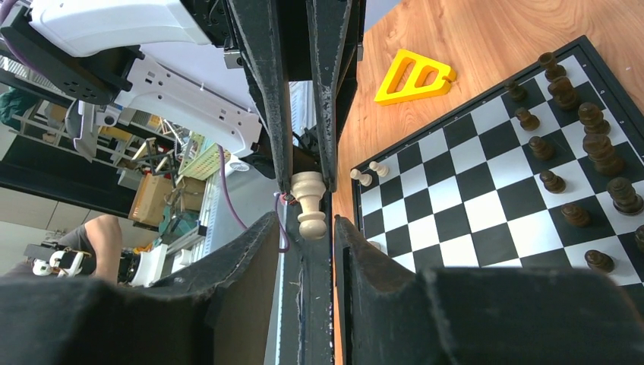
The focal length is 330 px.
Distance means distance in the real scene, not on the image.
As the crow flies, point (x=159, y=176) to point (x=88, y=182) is 120 centimeters.
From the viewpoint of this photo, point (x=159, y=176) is 365 centimeters away.
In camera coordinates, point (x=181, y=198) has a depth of 319 centimeters.
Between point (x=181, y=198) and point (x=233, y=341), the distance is 339 centimeters.
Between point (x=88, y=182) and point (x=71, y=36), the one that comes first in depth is point (x=71, y=36).
